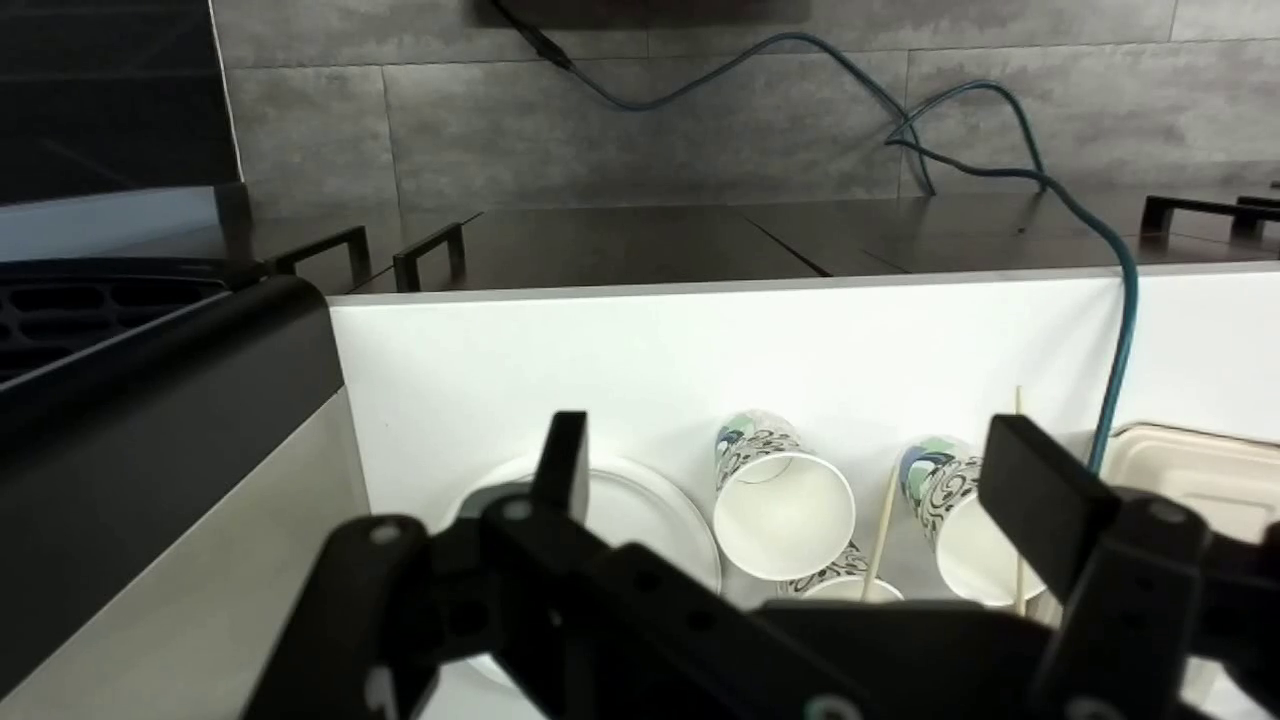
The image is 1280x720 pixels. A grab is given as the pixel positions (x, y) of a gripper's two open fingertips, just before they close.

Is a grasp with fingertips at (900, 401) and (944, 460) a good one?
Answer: No

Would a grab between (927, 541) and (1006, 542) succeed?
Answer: No

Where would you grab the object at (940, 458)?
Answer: [[899, 492], [979, 495]]

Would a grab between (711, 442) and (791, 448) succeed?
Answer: No

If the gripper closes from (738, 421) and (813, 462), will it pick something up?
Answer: No

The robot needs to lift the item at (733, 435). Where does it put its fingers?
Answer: [[727, 415], [763, 481]]

